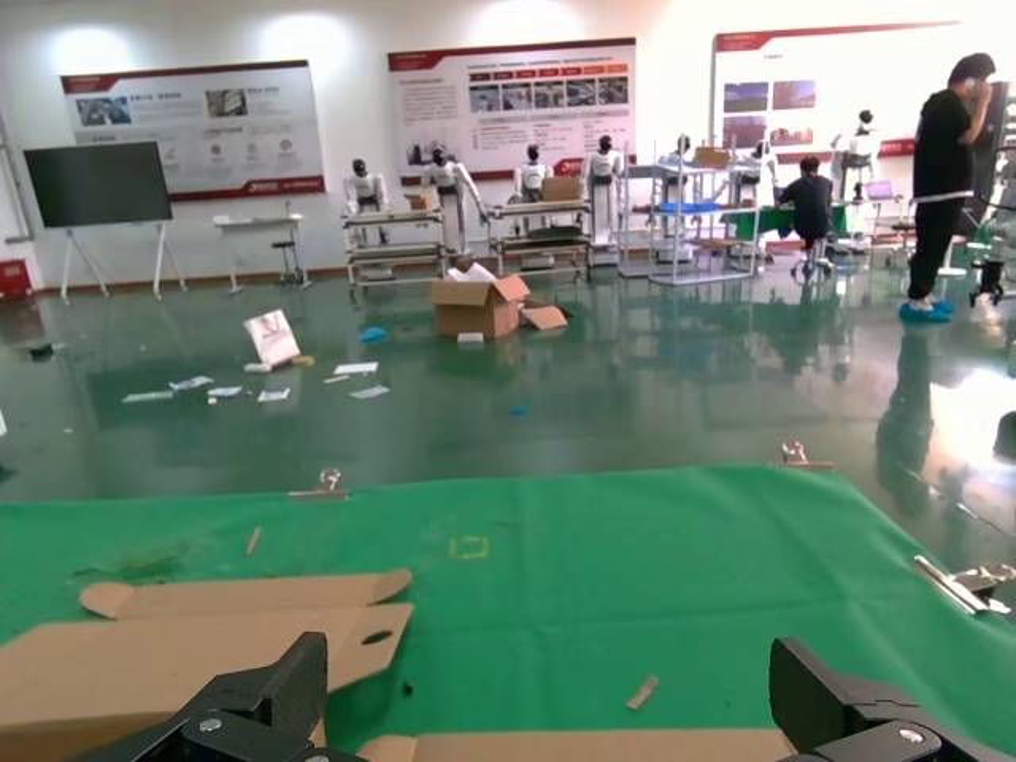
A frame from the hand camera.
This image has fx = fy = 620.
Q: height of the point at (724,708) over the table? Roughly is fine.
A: 0 inches
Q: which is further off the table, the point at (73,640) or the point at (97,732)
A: The point at (97,732)
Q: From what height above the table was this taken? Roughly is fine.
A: 14 inches
